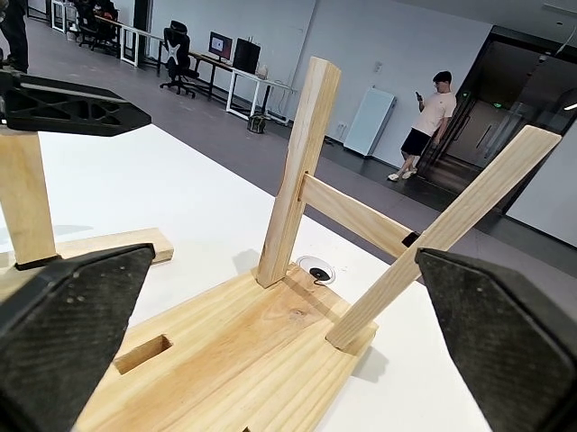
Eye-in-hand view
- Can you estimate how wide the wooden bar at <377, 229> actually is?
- 1.0 in
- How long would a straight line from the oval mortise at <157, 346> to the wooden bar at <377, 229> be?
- 7.7 in
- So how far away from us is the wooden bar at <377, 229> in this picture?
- 9.0 in
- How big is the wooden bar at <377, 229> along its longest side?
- 4.1 in
